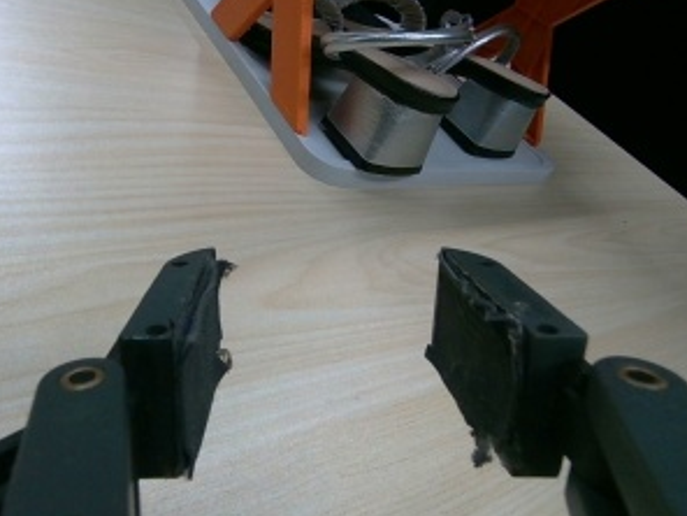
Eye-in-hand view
Between point x=242, y=131 and point x=509, y=138, the lens is nearest to point x=242, y=131.
Point x=275, y=149 has a depth from the camera of 287 millimetres.
The distance from the camera to point x=388, y=235 comes out to 276 millimetres.
Looking through the camera, point x=344, y=63 is about 269 millimetres away.
The distance separating point x=242, y=131 and point x=388, y=235 is roughly 103 millimetres.
